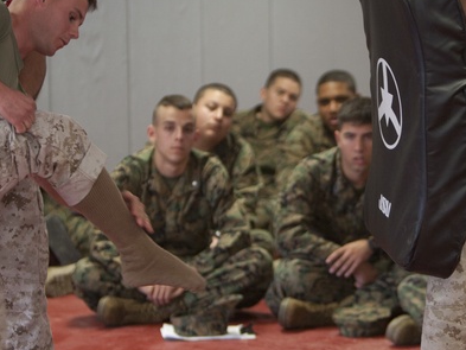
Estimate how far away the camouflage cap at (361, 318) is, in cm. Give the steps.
Edges: (333, 313), (397, 310)
True size ≈ 28.2 cm
Apparent size = √((397 - 333)² + (313 - 310)²) = 64 px
Focal length ≈ 1480 px
Distance from the camera = focal length × true size / apparent size = 1480 × 28.2 / 64 = 652.1 cm
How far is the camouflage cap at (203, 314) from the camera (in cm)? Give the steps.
Edges: (172, 316), (233, 316)
True size ≈ 27.4 cm
Apparent size = 233 - 172 = 61 px
Distance from the camera = focal length × true size / apparent size = 1480 × 27.4 / 61 = 664.8 cm
